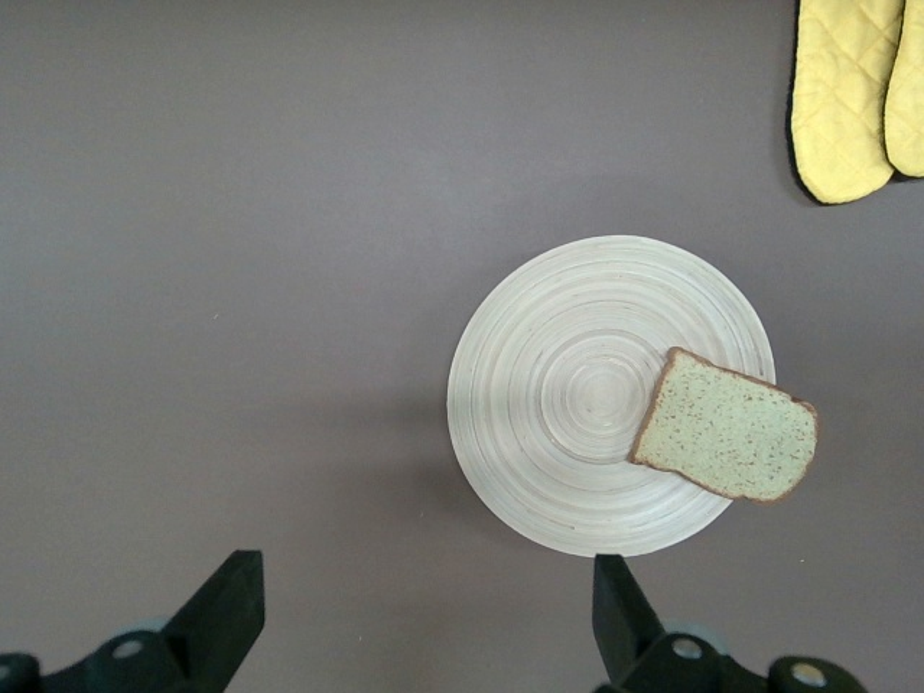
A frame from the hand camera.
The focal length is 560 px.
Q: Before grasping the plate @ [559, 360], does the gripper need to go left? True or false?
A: false
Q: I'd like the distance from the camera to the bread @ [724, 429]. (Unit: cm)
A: ~49.6 centimeters
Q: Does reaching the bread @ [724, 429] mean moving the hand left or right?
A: right
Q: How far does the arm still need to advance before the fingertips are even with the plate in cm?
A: ~37.1 centimeters
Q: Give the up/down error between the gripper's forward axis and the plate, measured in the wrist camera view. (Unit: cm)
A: 2.3 centimeters up
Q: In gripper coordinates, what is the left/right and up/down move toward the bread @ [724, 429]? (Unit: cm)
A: 23.9 centimeters right; 3.5 centimeters down
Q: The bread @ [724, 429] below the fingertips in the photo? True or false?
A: false
